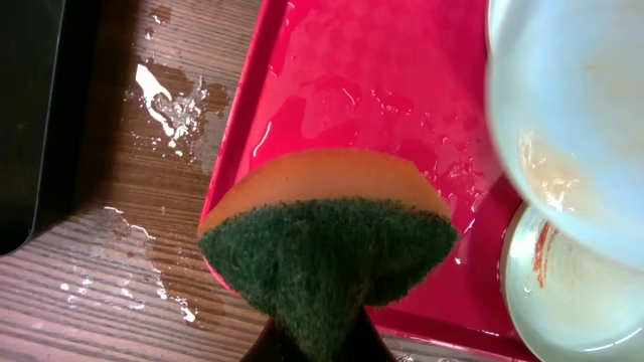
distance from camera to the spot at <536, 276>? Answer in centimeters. 25.9 cm.
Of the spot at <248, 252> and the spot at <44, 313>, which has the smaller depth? The spot at <248, 252>.
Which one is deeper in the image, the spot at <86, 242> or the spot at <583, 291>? The spot at <583, 291>.
